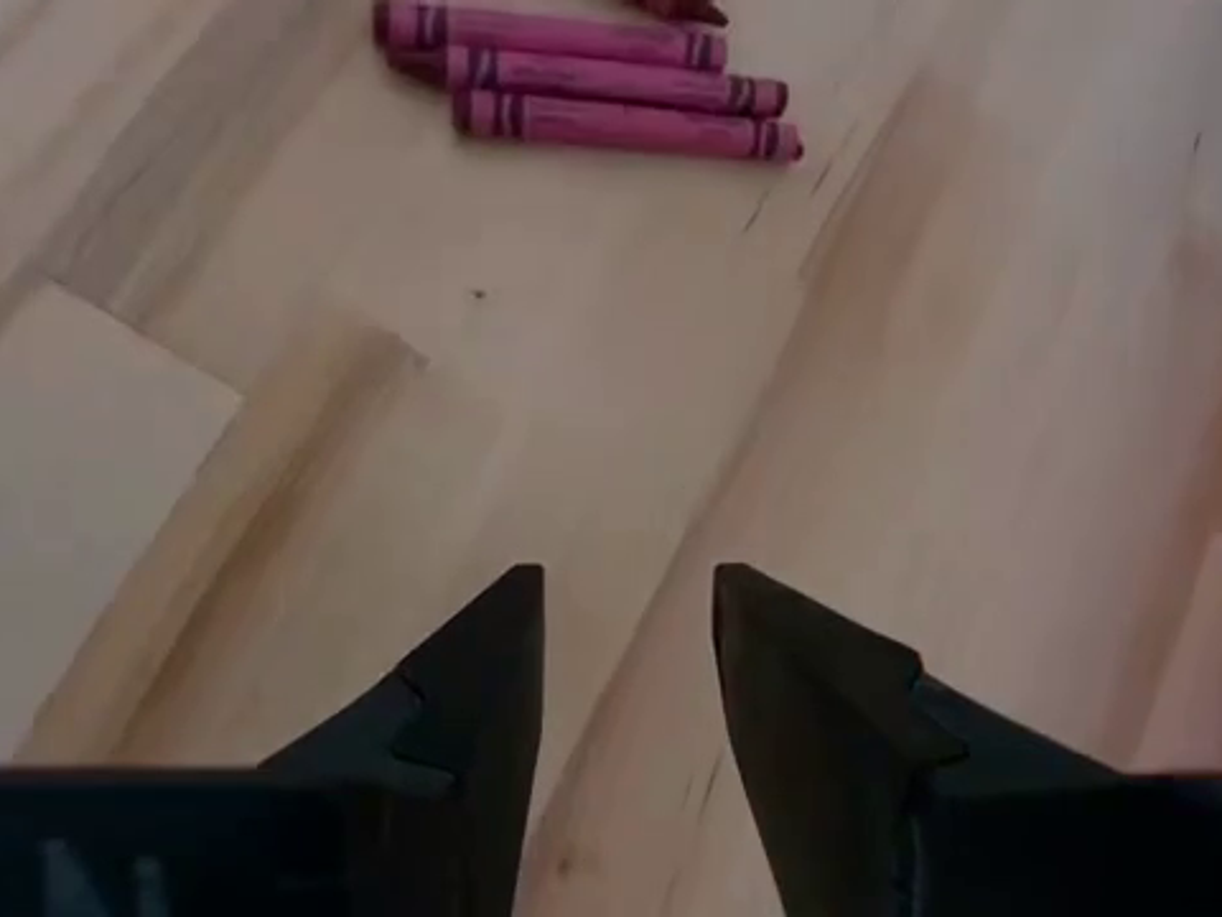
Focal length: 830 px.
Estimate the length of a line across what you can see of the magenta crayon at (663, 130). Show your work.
True size ~ 8.2 cm
Edge pixels: (453, 111), (800, 143)
Apparent size = sqrt((800 - 453)**2 + (143 - 111)**2) = 348 px
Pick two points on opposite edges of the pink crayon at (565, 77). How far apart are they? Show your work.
True size ~ 9.2 cm
Edge pixels: (390, 62), (788, 97)
Apparent size = sqrt((788 - 390)**2 + (97 - 62)**2) = 400 px
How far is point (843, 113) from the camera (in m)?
0.206
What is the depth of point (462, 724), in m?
0.064
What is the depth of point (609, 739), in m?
0.173
